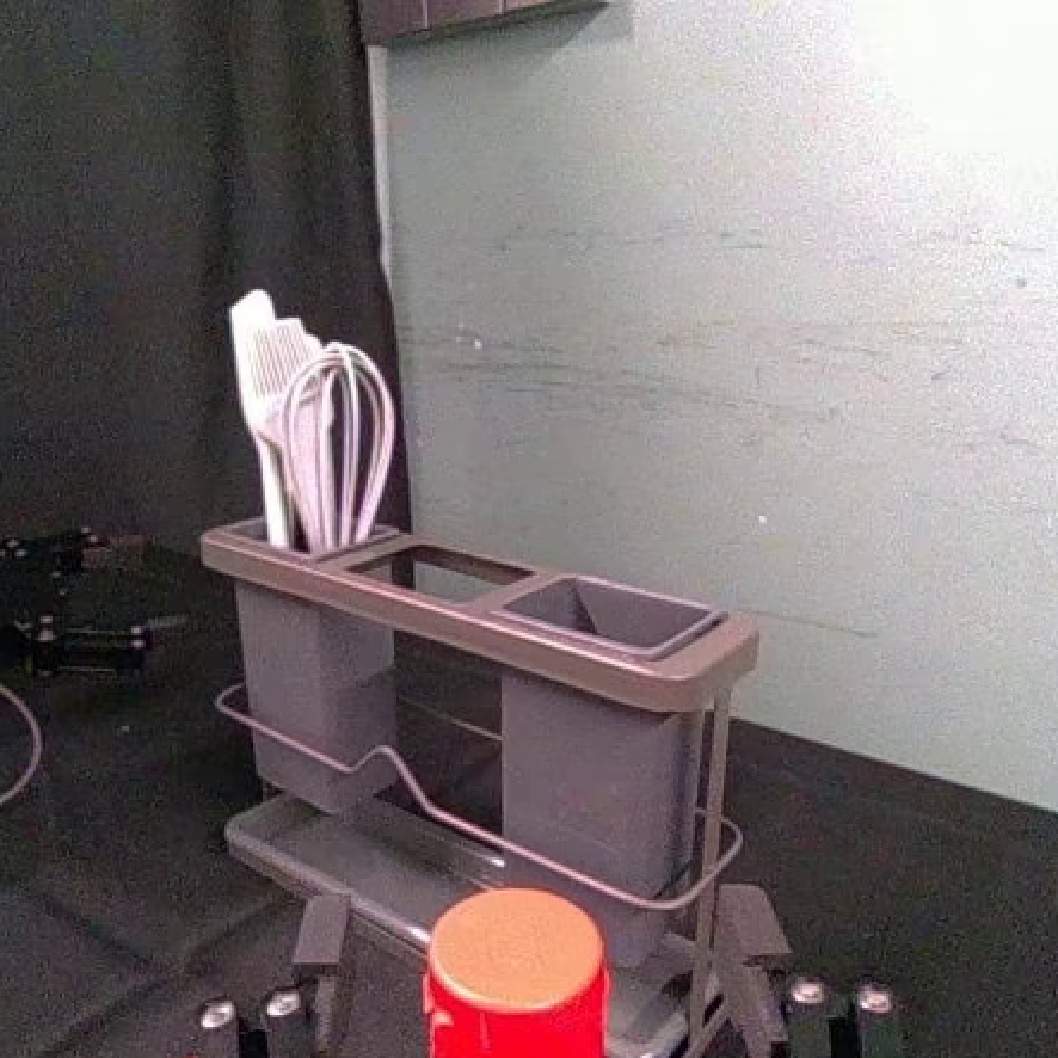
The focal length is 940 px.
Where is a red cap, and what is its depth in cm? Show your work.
Position in the image: (519, 989)
Endpoints: (423, 1003), (607, 1003)
Size in pixels = 607 - 423 = 184 px
Real size ~ 2.9 cm
Depth = focal length * real size / size in pixels = 940 * 2.9 / 184 = 14.8 cm
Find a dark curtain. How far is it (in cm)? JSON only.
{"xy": [70, 287], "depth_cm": 86.0}
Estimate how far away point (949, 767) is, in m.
0.792
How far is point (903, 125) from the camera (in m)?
0.682
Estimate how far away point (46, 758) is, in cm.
53.4
